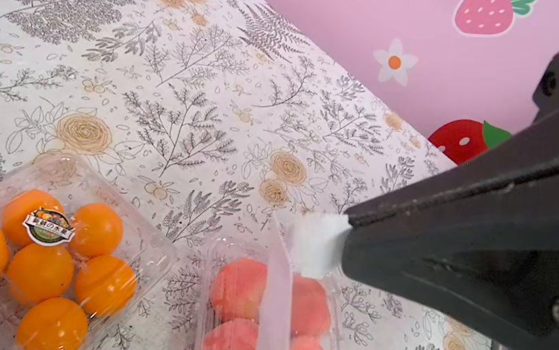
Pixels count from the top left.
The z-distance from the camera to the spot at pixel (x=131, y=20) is 46.4 cm.
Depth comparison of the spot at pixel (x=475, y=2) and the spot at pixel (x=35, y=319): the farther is the spot at pixel (x=475, y=2).
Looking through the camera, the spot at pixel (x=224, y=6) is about 57.0 cm away.
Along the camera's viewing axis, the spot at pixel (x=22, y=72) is 35.6 cm out.
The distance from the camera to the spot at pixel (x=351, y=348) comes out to 33.7 cm.
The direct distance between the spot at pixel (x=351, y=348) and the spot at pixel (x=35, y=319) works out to 21.2 cm.
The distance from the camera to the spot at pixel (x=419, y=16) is 59.8 cm.
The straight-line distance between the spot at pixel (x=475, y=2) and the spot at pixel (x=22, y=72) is 50.0 cm.
